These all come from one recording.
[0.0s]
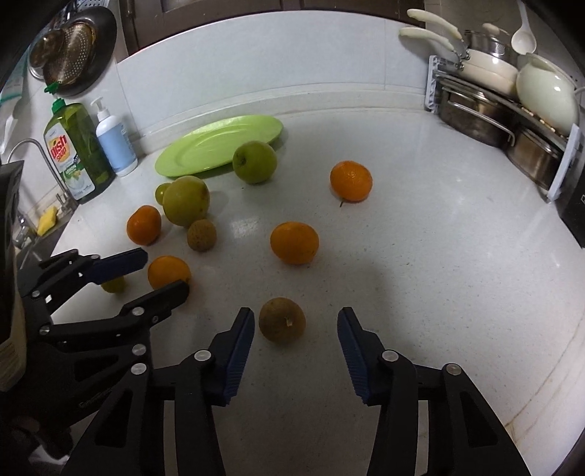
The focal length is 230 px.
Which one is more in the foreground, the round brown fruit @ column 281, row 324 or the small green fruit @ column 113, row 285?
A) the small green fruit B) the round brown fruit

B)

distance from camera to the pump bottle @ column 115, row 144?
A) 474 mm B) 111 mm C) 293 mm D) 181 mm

C)

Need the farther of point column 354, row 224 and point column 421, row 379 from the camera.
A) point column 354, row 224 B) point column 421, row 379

A)

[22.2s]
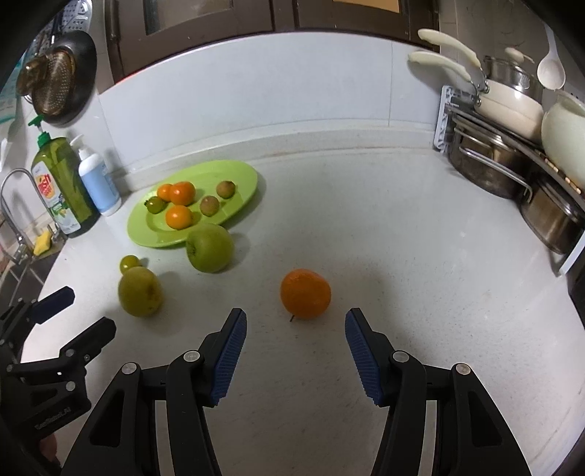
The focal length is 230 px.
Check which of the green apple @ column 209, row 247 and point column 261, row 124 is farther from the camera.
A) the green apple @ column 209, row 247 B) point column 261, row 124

B)

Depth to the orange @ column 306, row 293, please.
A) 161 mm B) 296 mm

A)

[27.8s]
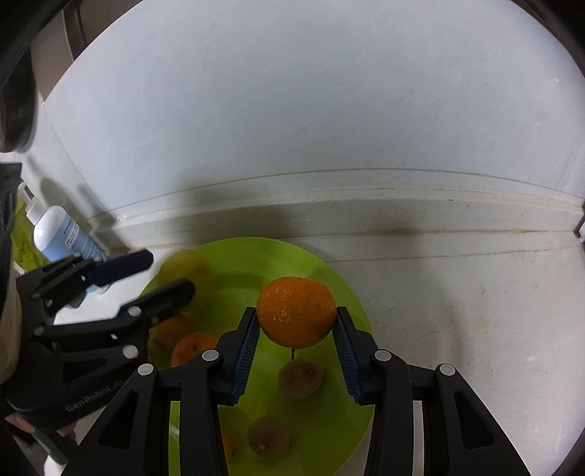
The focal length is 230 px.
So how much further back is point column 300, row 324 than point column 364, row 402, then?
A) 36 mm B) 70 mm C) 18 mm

A)

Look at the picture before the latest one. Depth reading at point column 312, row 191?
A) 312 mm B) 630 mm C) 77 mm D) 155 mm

A)

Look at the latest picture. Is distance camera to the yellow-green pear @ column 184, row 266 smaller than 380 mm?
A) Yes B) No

A)

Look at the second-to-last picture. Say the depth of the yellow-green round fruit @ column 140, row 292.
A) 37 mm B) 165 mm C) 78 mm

B)

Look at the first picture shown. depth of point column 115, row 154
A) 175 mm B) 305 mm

B)

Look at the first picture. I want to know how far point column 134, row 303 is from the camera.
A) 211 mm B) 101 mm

B)

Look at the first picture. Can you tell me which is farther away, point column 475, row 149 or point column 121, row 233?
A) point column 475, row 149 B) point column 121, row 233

A)

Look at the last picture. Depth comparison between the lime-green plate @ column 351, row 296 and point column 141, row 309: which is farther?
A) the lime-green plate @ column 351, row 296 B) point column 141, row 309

A)

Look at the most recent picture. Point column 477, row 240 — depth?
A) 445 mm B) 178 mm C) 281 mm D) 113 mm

B)

